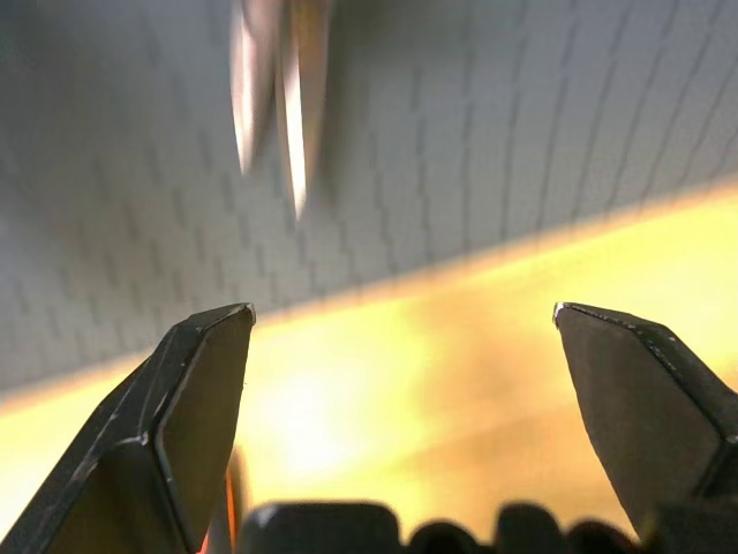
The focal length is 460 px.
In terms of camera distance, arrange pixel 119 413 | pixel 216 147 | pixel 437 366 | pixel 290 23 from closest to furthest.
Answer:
pixel 119 413, pixel 290 23, pixel 216 147, pixel 437 366

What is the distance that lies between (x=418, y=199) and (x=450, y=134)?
0.139ft

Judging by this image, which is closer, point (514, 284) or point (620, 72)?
point (620, 72)

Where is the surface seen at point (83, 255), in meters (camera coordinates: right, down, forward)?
(-0.158, -0.013, 0.249)

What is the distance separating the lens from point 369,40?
0.184m

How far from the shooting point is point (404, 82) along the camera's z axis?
0.203 m

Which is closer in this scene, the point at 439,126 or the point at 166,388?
the point at 166,388

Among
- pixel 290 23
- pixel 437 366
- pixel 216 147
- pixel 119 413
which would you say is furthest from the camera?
pixel 437 366

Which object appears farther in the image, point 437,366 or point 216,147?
point 437,366

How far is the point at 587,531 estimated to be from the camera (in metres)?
0.056

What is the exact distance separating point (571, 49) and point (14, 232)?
0.941ft

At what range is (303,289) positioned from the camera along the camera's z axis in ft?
0.962

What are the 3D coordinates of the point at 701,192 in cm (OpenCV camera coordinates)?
(20.4, -5.4, 27.5)

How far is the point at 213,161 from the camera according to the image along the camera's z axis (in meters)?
0.216

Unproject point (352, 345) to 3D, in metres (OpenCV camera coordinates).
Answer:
(-0.009, 0.038, 0.261)

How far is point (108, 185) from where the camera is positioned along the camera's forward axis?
0.217 m

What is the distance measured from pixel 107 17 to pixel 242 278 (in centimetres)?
15.6

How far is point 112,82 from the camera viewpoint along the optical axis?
17.9cm

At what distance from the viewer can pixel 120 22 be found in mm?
164

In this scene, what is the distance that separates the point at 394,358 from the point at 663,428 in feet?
0.610

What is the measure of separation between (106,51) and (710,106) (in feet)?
0.987

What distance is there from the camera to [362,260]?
0.289 meters
